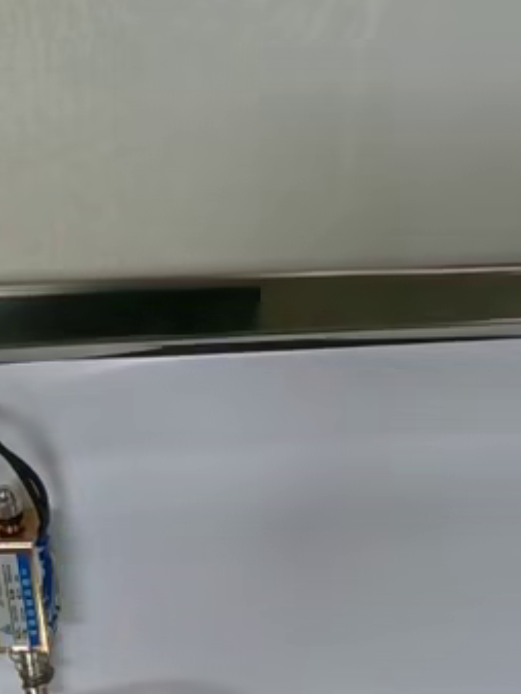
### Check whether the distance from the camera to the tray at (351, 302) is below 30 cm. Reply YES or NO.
YES.

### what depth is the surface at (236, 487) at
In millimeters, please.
Around 193 mm.

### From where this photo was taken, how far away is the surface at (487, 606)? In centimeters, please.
I'd estimate 22.0 cm.

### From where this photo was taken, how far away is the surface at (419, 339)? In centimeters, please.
19.2 cm or so.

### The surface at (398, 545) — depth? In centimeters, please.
Approximately 20.8 cm.

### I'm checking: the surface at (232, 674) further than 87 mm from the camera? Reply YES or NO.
YES.

